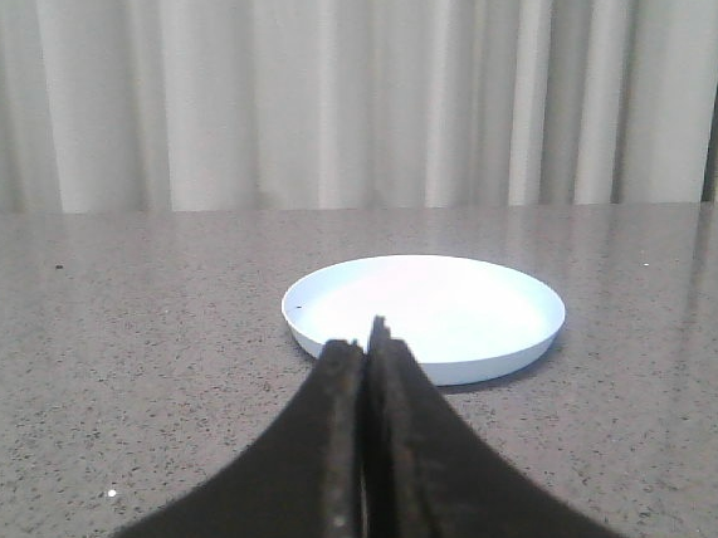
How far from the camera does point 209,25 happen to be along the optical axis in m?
0.69

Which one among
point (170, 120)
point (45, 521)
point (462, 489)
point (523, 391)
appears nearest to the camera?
point (462, 489)

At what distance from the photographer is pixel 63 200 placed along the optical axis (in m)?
0.74

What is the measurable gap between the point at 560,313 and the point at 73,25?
0.61m

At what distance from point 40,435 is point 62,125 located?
0.51 metres

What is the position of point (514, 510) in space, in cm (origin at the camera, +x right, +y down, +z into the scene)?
(1.6, 2.6, 6.7)

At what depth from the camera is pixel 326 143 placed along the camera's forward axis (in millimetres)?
737

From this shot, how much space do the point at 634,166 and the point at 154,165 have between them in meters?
0.60

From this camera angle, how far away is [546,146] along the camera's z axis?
767 mm

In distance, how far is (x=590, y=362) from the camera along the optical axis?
0.37m

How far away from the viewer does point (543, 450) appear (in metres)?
0.29

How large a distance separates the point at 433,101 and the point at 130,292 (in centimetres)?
41.4

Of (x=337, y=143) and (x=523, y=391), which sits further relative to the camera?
(x=337, y=143)

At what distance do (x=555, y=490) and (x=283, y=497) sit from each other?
0.22 metres

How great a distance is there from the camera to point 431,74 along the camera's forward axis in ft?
2.34

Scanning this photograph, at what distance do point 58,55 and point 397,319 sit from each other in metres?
0.52

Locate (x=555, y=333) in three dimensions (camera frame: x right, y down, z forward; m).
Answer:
(0.114, 0.038, 0.360)

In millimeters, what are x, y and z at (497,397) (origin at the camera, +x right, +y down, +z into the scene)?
(74, 69, 334)

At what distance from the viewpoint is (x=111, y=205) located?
76.1 cm

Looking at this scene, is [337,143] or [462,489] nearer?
[462,489]

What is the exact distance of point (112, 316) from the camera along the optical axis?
0.45 m

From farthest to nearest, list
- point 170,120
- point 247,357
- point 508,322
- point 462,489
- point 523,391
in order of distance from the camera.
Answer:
point 170,120
point 508,322
point 247,357
point 523,391
point 462,489
